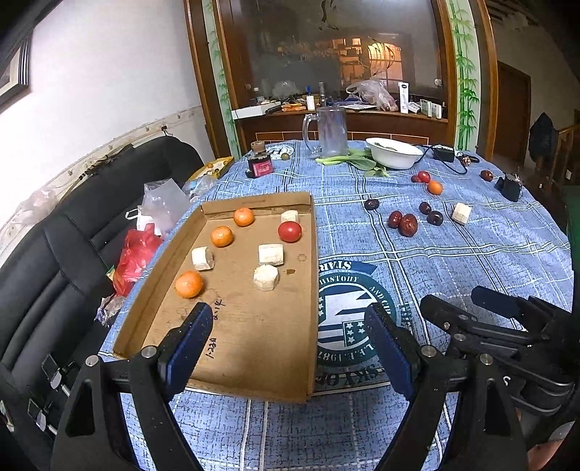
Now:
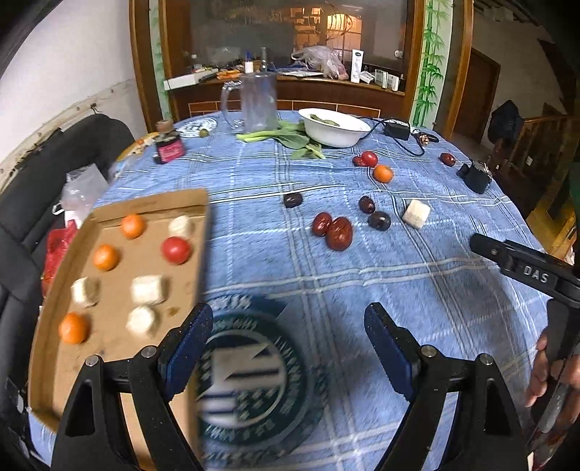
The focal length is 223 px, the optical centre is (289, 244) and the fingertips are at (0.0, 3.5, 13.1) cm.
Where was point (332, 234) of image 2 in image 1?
[404, 224]
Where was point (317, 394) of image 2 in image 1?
[404, 322]
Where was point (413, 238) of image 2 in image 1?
[460, 231]
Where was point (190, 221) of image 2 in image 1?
[297, 214]
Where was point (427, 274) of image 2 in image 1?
[472, 254]
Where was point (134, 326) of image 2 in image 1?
[260, 277]
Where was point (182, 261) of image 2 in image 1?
[295, 240]
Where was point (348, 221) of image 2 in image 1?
[414, 216]
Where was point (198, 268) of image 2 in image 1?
[313, 243]
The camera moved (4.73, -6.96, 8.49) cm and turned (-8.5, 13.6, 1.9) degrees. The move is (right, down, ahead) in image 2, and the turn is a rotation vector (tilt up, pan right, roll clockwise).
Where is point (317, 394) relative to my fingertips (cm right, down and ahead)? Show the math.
Same point in image 1: (404, 322)
Lens distortion: too large to triangulate
Depth by eye ≈ 14.3 cm
Right of the camera ≈ 2.2 cm
Down from the camera ≈ 11.6 cm
From the fingertips = (right, down, depth) - fingertips = (2.2, 11.6, 14.3) - (0.0, 3.5, 13.1) = (2.2, 8.1, 1.2) cm
Between the fingers? no
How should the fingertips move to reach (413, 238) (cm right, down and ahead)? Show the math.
Same point in image 1: (460, 231)
Lens distortion: too large to triangulate
Depth by eye ≈ 25.6 cm
Right of the camera ≈ 16.0 cm
Down from the camera ≈ -0.7 cm
From the fingertips = (right, down, depth) - fingertips = (16.0, -0.7, 25.6) - (0.0, 3.5, 13.1) = (16.0, -4.2, 12.5) cm
Between the fingers? no
